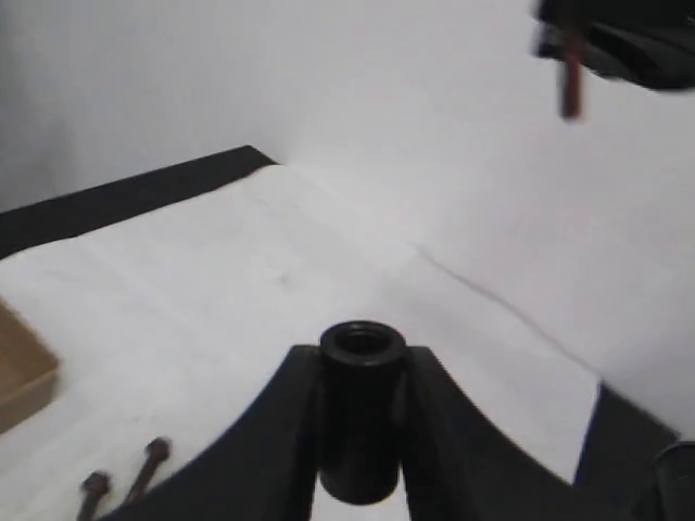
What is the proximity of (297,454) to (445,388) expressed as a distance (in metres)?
0.030

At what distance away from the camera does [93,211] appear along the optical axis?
2.327 ft

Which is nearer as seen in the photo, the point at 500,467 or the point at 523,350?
the point at 500,467

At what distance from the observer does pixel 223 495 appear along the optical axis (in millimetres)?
65

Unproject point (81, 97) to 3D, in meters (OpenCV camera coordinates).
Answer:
(-0.471, -0.248, 0.956)

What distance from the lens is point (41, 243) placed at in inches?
24.38

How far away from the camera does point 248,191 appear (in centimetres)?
88.8

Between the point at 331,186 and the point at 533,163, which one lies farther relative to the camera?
the point at 331,186

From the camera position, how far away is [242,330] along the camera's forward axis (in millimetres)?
618

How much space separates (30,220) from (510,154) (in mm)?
586

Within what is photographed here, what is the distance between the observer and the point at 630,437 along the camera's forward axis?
693mm

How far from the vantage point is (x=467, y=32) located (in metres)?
0.636

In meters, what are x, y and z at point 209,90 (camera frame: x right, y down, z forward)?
(-0.215, -0.226, 0.828)

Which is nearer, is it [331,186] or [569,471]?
[569,471]

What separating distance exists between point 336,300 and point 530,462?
0.662 meters

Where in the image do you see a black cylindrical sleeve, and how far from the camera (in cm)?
[361, 439], 10.2 cm

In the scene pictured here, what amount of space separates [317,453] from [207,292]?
0.565 metres

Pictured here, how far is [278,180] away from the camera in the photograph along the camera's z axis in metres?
0.854
